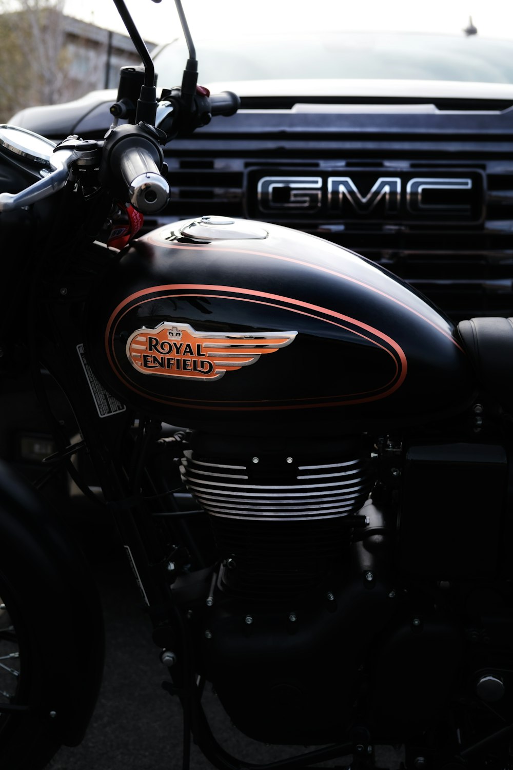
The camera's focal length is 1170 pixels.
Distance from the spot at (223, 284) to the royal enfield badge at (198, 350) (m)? Just about 0.095 meters.
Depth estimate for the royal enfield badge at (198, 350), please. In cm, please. It's about 158.7 centimeters away.
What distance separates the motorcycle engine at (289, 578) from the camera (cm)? Estimated at 170.8 centimeters.
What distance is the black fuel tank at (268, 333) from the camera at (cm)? Close to 157.3 centimeters.
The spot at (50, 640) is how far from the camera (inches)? The depth is 68.0 inches.
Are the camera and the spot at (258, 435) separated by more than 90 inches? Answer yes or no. no
